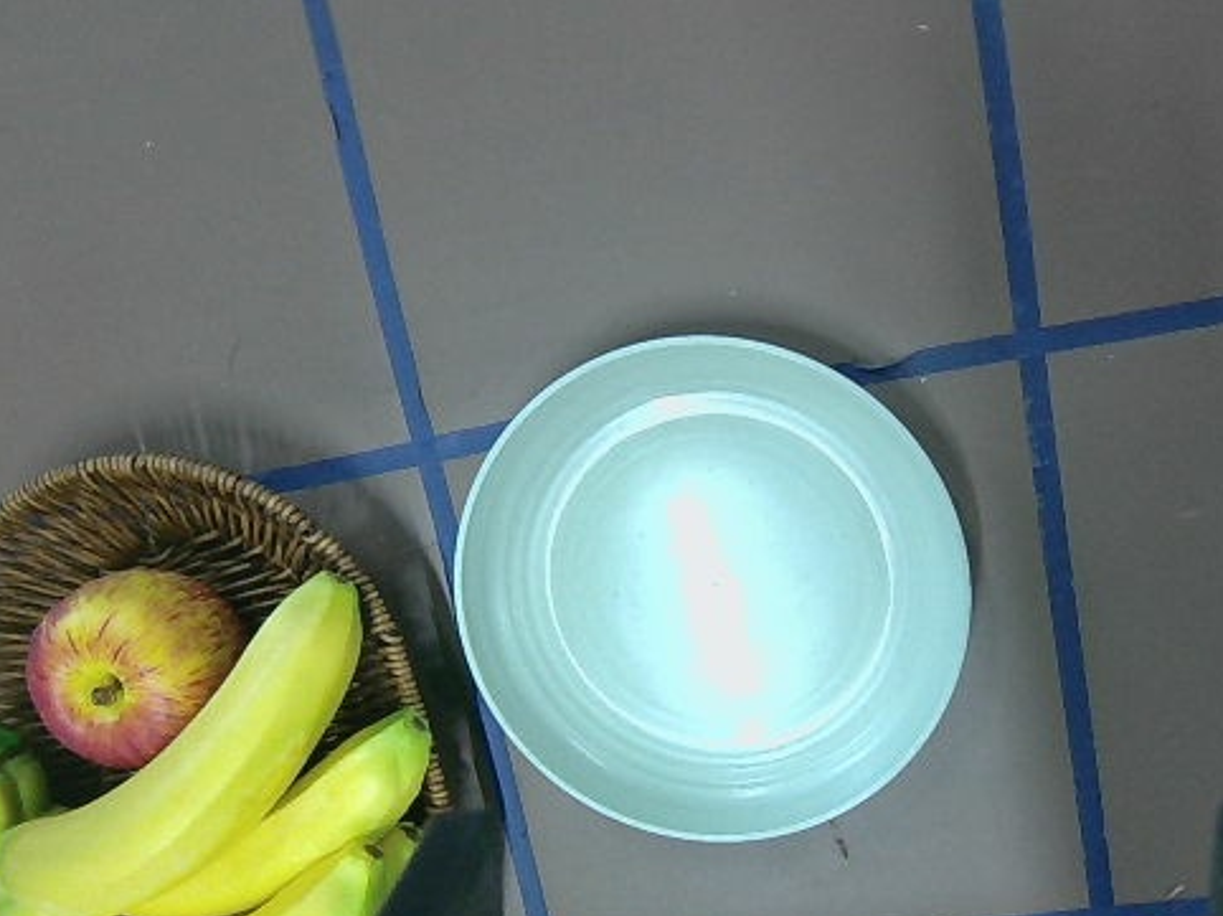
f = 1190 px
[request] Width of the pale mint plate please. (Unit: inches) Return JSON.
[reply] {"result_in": 8}
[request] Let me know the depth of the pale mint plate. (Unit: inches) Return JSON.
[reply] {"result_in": 18}
